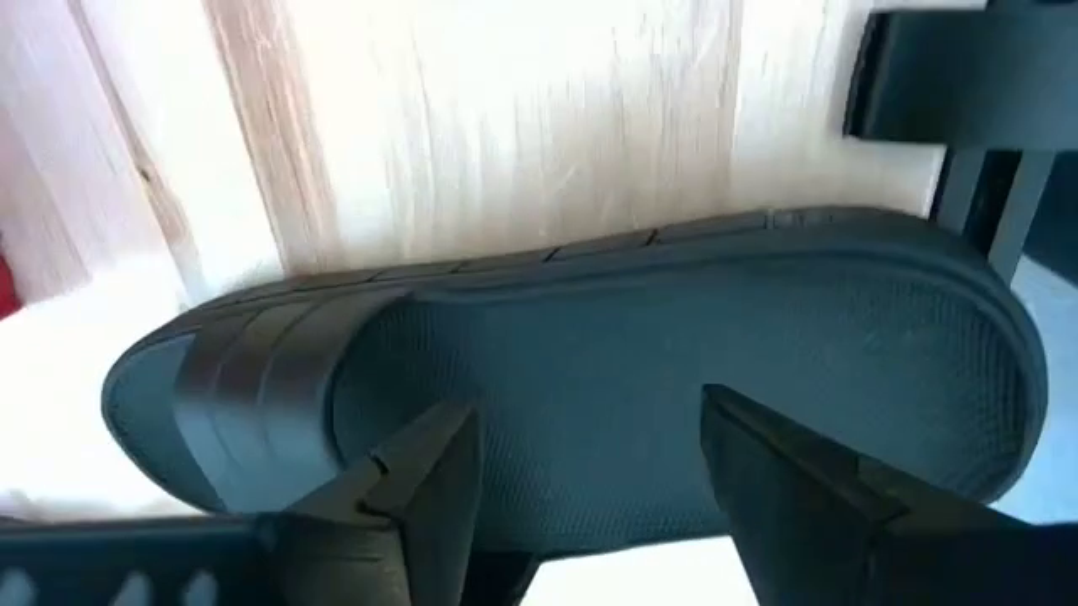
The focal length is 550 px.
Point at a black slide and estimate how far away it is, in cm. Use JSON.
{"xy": [832, 310], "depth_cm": 11.5}
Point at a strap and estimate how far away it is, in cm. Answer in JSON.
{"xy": [263, 356], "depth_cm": 14.2}
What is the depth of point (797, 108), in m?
0.12
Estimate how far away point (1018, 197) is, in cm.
11.8
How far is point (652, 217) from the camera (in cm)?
14.3
